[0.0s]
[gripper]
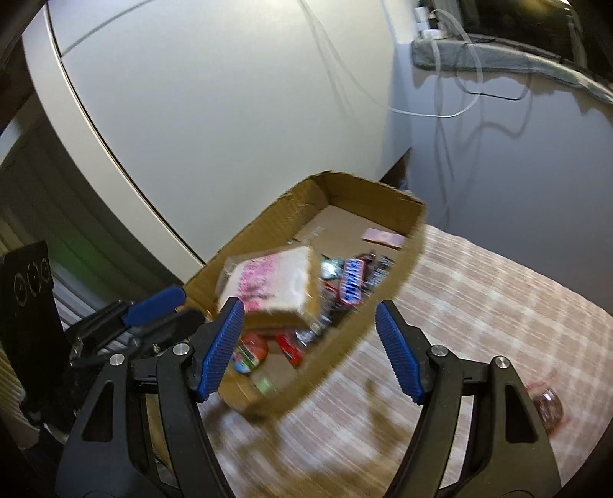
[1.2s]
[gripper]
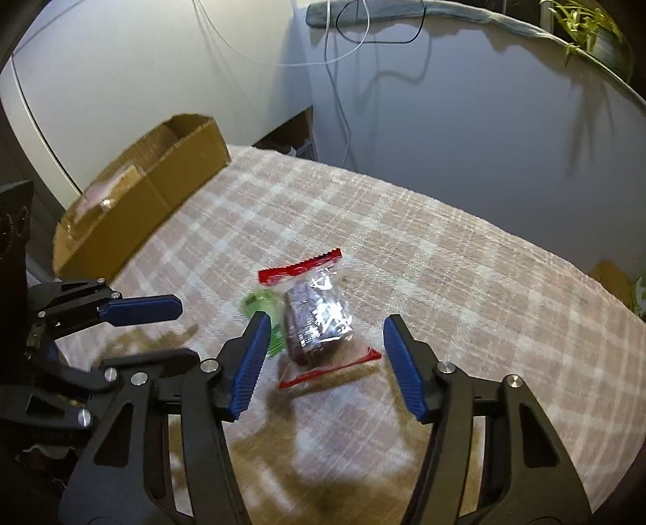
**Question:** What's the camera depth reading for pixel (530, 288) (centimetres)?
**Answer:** The camera is 13.6 cm from pixel (530, 288).

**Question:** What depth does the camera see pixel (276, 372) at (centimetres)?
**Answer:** Somewhere near 13.7 cm.

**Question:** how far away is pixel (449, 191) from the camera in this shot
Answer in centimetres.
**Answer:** Maybe 59.2 cm.

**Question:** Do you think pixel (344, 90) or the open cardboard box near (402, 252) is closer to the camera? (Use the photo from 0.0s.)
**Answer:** I'd say the open cardboard box near (402, 252).

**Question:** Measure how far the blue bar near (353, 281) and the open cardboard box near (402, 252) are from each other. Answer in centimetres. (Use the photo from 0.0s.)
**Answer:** It comes to 5.4 cm.

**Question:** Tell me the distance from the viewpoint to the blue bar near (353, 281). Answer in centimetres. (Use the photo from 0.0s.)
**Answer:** Looks like 21.2 cm.

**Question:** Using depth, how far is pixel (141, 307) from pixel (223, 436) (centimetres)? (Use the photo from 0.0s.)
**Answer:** Best guess: 15.9 cm.

